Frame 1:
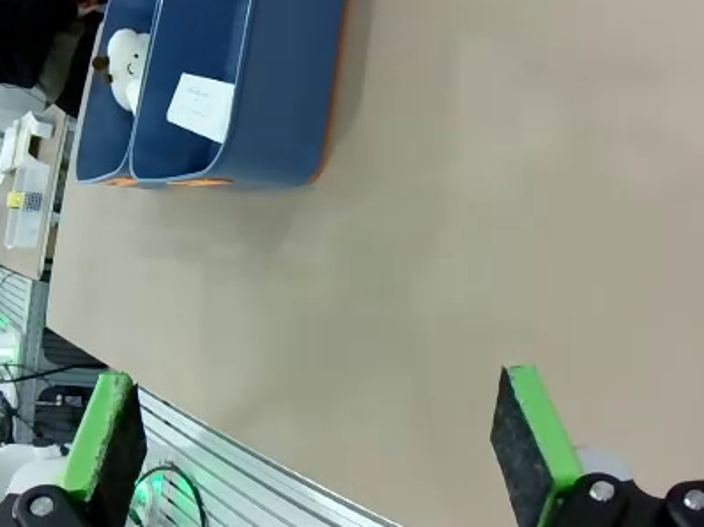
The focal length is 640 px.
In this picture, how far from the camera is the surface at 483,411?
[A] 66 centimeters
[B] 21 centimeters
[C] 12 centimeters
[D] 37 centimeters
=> [D] 37 centimeters
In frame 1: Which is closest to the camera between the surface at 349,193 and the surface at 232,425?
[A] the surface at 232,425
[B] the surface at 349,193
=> [B] the surface at 349,193
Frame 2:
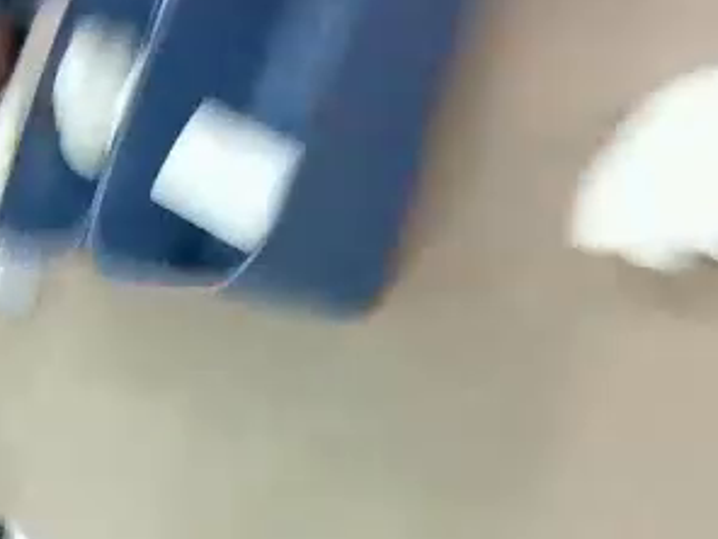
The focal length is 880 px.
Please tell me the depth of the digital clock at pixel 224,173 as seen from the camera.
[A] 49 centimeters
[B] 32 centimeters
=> [A] 49 centimeters
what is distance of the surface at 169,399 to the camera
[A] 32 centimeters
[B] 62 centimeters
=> [B] 62 centimeters
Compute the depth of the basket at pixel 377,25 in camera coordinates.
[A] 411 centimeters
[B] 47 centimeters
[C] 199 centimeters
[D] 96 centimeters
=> [B] 47 centimeters
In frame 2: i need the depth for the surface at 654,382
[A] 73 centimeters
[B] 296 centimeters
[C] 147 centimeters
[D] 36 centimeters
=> [D] 36 centimeters
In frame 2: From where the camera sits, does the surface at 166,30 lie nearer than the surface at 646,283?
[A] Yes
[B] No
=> [B] No
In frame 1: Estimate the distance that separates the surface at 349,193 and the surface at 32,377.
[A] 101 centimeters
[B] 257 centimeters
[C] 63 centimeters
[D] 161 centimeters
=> [D] 161 centimeters
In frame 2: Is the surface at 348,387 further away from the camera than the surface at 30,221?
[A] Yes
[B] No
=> [B] No
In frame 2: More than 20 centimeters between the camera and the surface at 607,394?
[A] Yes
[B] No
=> [A] Yes
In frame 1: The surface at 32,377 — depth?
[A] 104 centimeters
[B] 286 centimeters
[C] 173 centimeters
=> [C] 173 centimeters
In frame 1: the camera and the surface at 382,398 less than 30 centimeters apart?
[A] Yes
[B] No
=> [B] No
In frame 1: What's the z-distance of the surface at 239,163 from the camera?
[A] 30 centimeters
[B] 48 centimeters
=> [B] 48 centimeters
